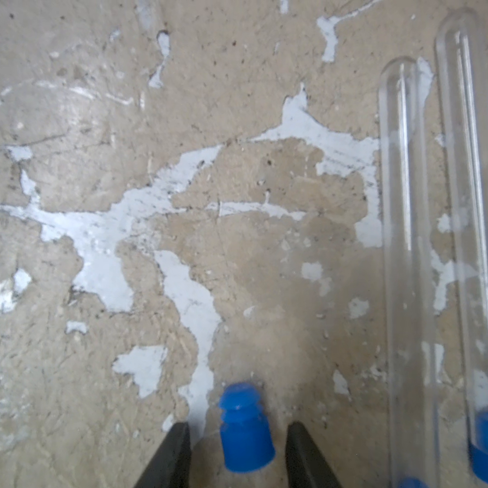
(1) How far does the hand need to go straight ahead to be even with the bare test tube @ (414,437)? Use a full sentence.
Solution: The along-axis distance from the fingertips to the bare test tube @ (414,437) works out to 1.3 centimetres.
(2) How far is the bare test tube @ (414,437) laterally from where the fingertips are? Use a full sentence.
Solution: Lining my fingers up with the bare test tube @ (414,437) takes a sideways move of 6.6 centimetres to the right.
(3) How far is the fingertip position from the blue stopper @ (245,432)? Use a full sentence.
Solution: Right now, the blue stopper @ (245,432) is 0.7 centimetres from the gripper tips.
